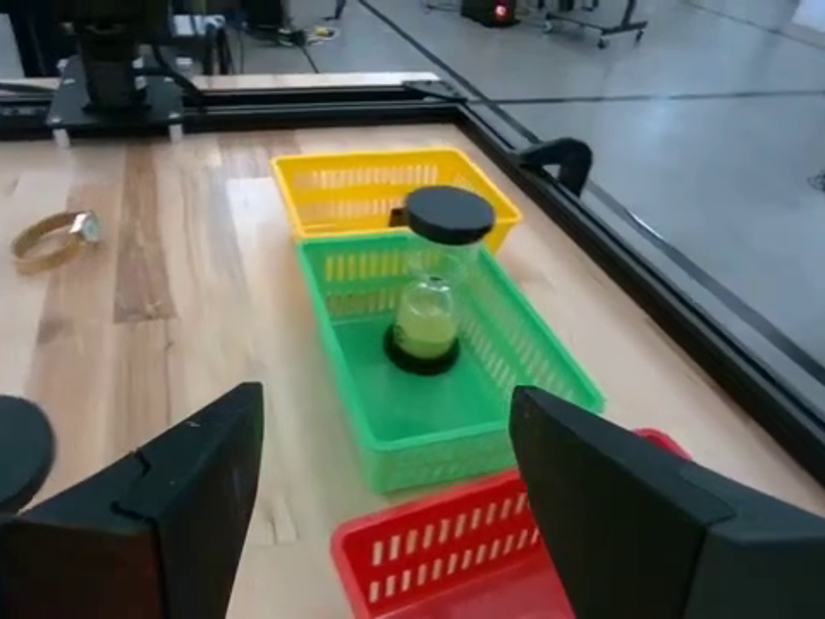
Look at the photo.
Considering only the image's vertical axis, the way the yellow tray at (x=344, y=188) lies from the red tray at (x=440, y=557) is up.
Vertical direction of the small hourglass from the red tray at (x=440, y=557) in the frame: up
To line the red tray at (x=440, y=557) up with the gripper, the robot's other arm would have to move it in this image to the left.
